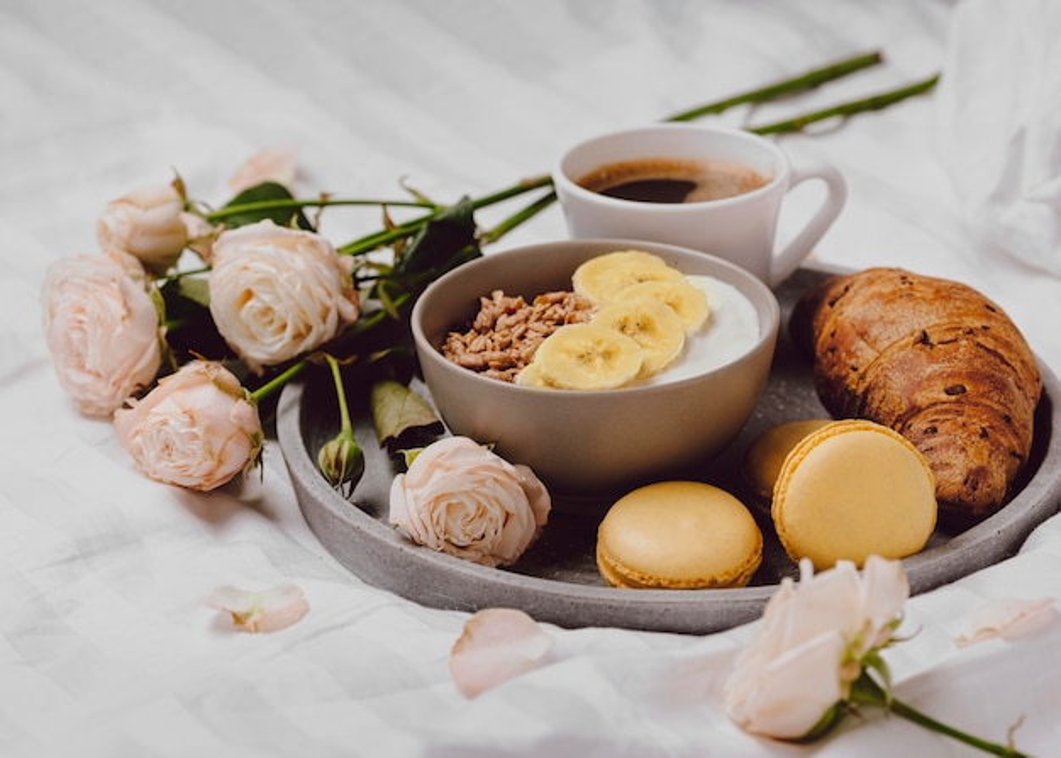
Would the bouquet of roses at (x=287, y=317) make it through a 30 cm-wide passage?
Answer: yes
Would the bowl of yogurt at (x=595, y=368) make it through a 30 cm-wide passage?
Answer: yes
Would the ceramic breakfast bowl at (x=592, y=419) make it through a 20 cm-wide passage?
Answer: yes
Would the yellow macaron at (x=853, y=496) make it through a 7 cm-wide passage?
Answer: yes
